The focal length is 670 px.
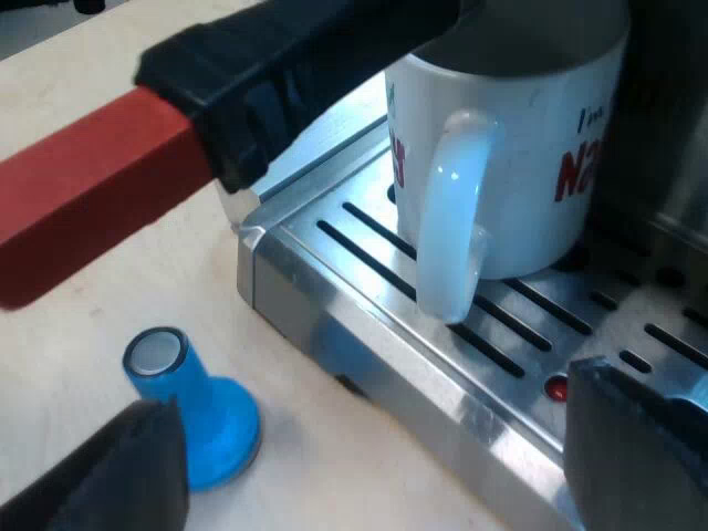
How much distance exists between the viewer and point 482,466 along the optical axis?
0.238 metres

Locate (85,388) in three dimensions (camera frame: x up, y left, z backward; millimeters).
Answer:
(-53, 132, -323)

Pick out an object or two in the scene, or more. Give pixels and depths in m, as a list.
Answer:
- tamper [189, 409]: 0.260 m

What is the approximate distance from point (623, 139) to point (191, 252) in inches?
8.96

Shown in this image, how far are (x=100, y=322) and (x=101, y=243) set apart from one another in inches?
9.66

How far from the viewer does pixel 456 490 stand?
0.273 meters

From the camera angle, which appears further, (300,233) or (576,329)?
(300,233)

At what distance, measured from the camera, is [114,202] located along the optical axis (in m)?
0.120

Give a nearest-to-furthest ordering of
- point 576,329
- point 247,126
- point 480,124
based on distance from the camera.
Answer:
point 247,126, point 480,124, point 576,329

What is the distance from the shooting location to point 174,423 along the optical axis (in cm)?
10.5

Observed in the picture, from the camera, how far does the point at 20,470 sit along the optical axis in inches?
11.72

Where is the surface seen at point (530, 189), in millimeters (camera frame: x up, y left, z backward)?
(30, -57, -231)

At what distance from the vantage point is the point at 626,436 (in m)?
0.091

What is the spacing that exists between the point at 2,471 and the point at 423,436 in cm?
18.6

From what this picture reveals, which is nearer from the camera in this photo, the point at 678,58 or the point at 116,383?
the point at 678,58

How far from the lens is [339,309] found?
27.2cm

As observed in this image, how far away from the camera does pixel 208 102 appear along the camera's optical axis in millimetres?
123

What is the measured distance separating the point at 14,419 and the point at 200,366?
0.116 meters
